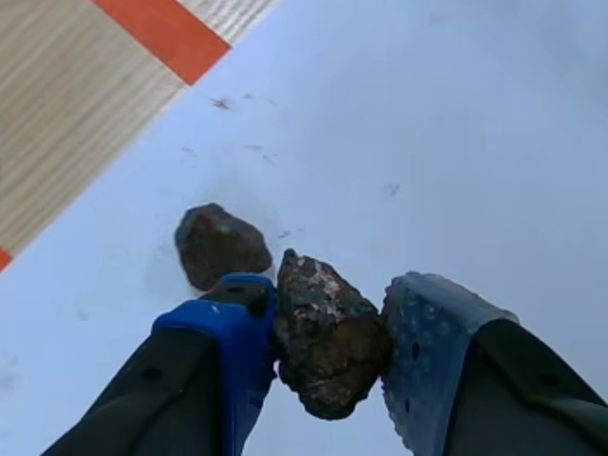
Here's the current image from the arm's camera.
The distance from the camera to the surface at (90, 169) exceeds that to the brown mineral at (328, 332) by 0.097 m.
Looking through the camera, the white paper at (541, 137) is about 0.226 m away.
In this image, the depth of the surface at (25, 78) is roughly 0.238 m.
